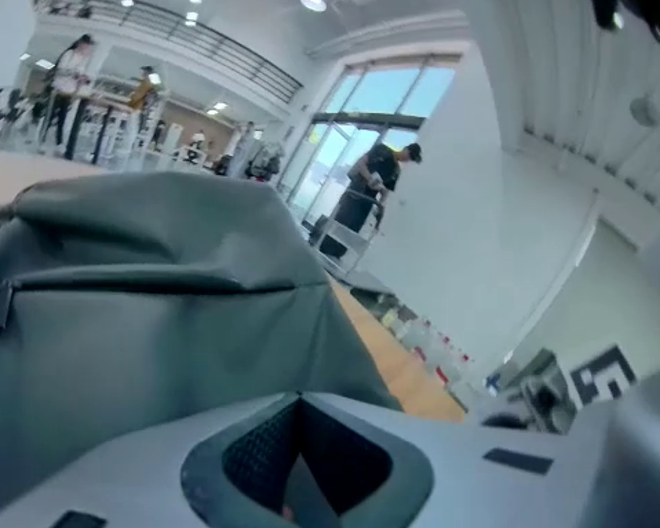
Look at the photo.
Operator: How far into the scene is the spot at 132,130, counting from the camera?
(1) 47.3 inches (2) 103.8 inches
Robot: (2)
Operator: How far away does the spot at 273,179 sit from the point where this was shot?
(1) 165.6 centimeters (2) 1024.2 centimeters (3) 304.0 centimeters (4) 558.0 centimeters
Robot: (4)
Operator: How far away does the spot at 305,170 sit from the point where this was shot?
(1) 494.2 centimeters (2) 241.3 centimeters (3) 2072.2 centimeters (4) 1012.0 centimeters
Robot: (1)
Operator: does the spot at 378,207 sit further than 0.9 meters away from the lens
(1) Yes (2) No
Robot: (1)
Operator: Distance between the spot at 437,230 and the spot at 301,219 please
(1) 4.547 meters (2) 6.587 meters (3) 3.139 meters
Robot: (3)
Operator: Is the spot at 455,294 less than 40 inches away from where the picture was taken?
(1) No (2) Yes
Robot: (1)
